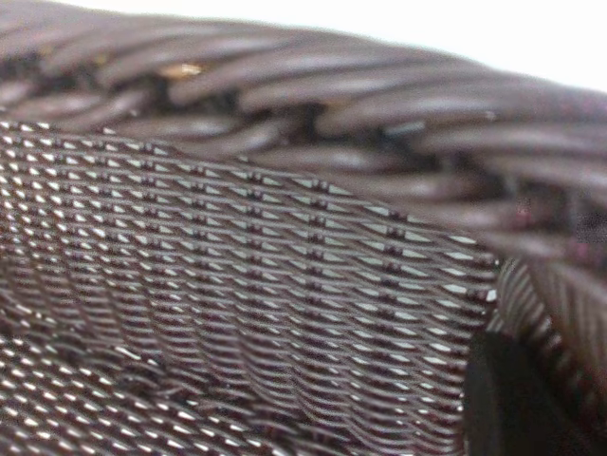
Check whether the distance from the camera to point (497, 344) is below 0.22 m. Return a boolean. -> True
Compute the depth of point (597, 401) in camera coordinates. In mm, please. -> 108 mm.
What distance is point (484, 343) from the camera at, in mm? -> 120 mm.
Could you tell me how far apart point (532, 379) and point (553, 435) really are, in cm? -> 1.8 cm.
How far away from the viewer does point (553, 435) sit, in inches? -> 3.4 in.
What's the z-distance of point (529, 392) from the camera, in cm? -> 9.9 cm.
